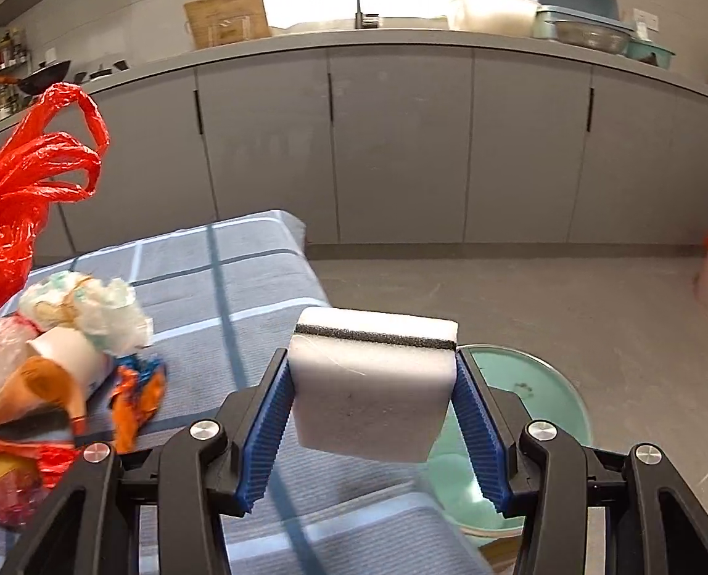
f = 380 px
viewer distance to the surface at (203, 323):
326 mm
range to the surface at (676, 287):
1071 mm
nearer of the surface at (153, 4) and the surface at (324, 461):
the surface at (324, 461)
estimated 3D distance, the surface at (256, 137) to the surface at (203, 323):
938 mm
